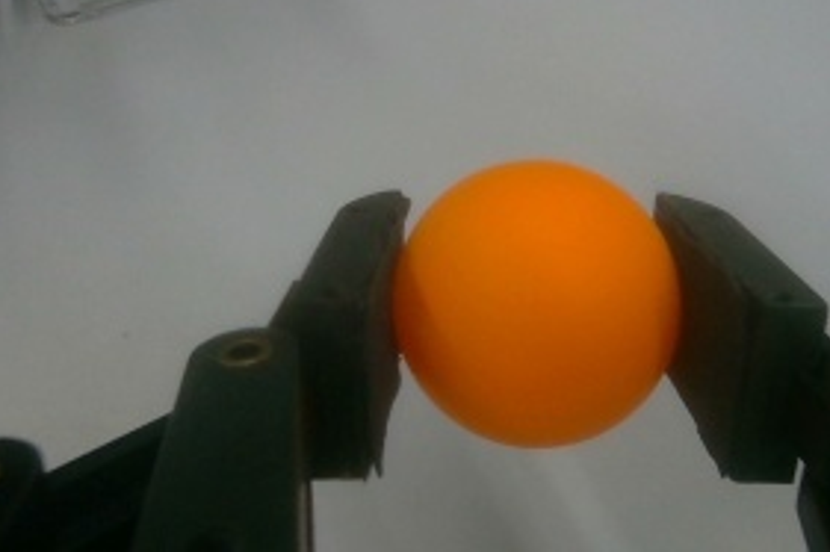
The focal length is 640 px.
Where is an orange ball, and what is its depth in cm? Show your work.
Pixel: (536, 276)
Edge pixels: (536, 163), (536, 444)
Size in pixels = 444 − 163 = 281 px
True size ≈ 3.4 cm
Depth = focal length × true size / size in pixels = 640 × 3.4 / 281 = 7.7 cm
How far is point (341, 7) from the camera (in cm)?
25.6
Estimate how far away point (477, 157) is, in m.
0.213
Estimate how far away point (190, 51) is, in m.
0.241
